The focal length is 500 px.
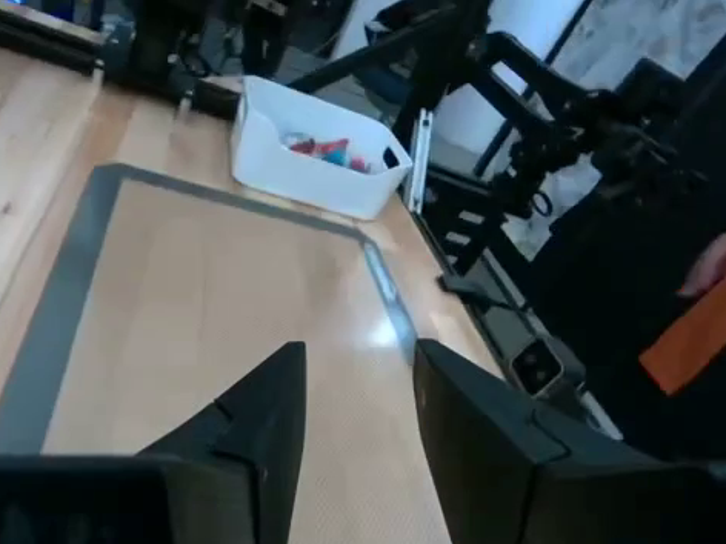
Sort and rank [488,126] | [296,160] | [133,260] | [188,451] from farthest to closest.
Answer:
1. [488,126]
2. [296,160]
3. [133,260]
4. [188,451]

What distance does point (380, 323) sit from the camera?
1.452ft

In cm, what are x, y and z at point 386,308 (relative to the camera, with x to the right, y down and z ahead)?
(2.1, 3.4, 46.5)

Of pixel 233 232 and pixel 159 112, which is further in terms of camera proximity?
pixel 159 112

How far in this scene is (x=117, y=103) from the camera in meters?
0.560

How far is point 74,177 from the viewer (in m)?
0.411

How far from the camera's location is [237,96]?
2.202 feet

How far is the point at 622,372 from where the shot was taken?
6.952 feet

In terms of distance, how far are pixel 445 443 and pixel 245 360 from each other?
26.5 cm

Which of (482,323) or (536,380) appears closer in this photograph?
(536,380)

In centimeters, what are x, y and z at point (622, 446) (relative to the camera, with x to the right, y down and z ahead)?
(3.3, 2.2, 6.5)

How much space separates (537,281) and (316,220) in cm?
224.5

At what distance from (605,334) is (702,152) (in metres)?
0.793

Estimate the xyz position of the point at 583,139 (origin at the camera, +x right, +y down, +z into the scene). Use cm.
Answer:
(32.6, -19.8, 77.1)

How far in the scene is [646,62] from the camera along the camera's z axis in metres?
0.712

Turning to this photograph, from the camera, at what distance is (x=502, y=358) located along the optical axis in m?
0.483

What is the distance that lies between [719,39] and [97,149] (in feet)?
7.652

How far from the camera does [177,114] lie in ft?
2.003

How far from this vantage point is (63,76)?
0.559 metres

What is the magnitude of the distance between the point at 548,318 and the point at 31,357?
8.271 ft

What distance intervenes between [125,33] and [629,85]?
0.698 metres

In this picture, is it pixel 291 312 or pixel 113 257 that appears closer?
pixel 113 257

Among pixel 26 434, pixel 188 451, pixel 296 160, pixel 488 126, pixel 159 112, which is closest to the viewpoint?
pixel 188 451
